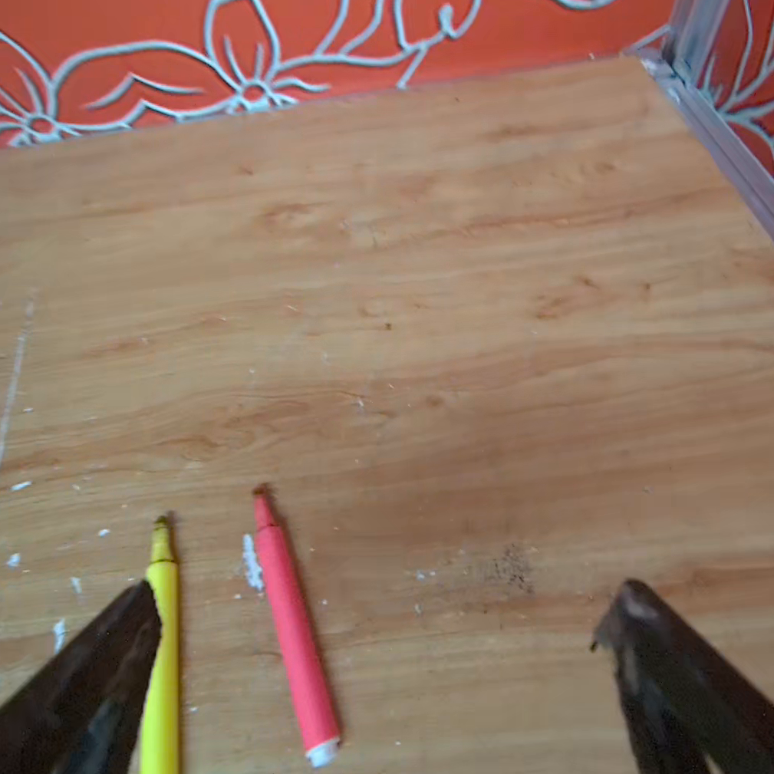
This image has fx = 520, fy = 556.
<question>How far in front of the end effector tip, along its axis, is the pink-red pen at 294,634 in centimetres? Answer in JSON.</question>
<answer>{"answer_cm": 9.4}</answer>
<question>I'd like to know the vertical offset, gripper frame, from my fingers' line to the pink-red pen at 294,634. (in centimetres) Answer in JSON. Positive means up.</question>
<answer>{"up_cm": -15.1}</answer>
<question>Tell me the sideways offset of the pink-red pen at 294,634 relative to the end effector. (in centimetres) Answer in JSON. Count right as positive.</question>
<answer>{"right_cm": -4.1}</answer>
